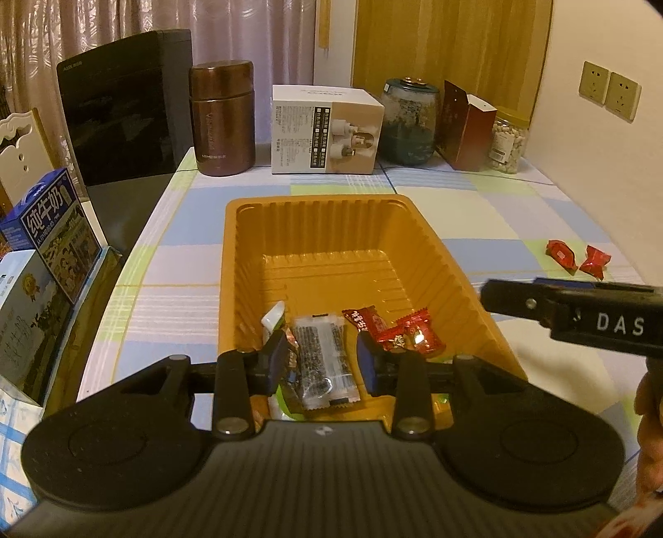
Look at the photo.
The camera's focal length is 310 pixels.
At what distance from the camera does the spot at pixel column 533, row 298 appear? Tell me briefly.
Approximately 0.136 m.
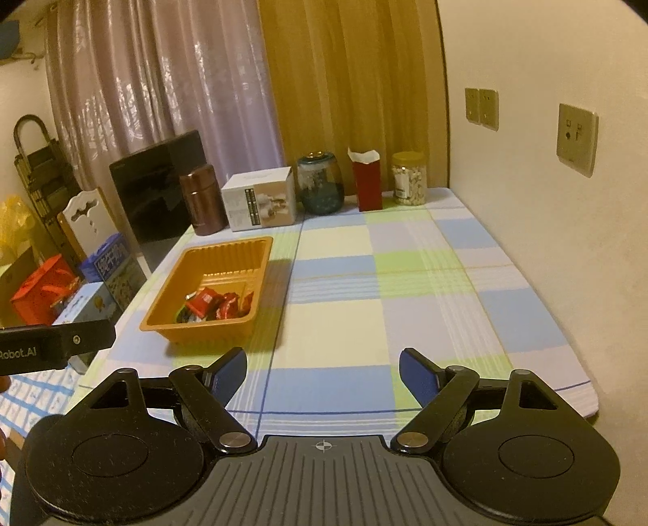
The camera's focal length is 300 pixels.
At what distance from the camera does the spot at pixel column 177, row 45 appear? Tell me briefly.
Approximately 1.233 m.
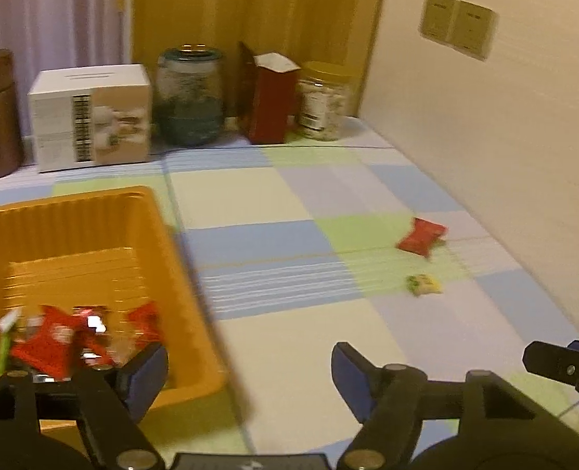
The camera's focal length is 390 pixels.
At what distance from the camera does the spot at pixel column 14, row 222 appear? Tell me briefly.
Approximately 0.341 m.
